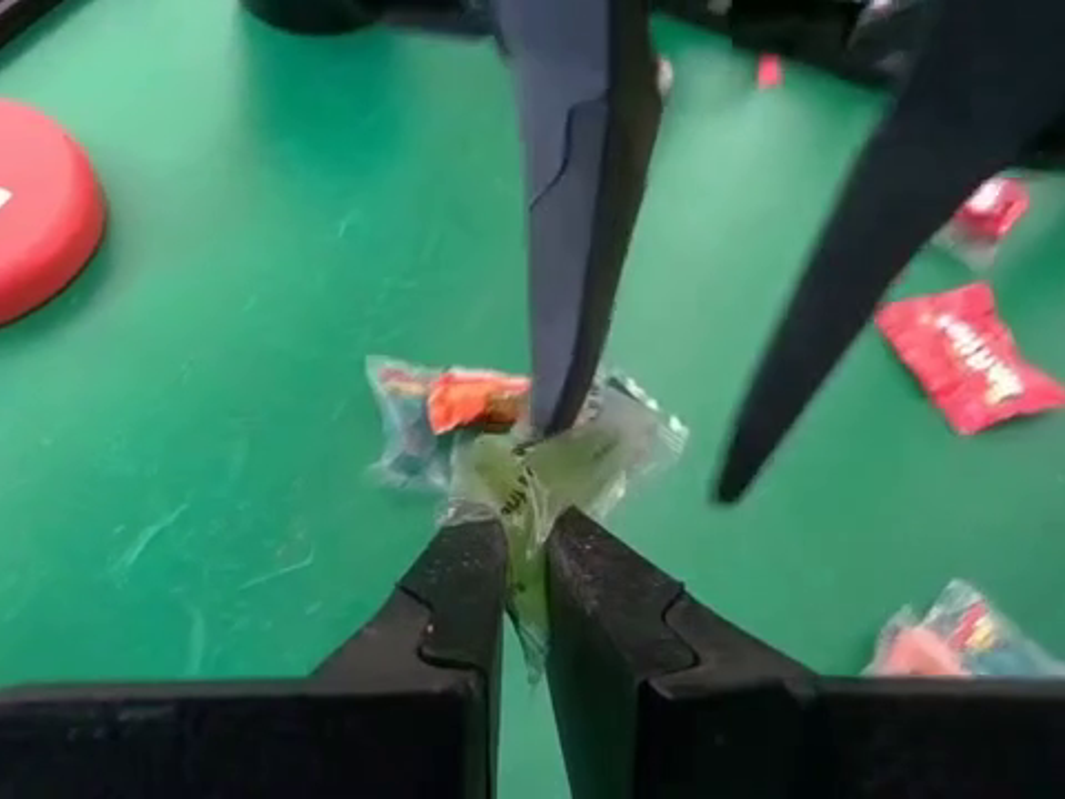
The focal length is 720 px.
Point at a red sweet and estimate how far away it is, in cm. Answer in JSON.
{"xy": [944, 329], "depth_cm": 40.2}
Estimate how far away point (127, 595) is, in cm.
29.8
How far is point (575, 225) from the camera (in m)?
0.107
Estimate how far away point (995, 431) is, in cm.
37.8
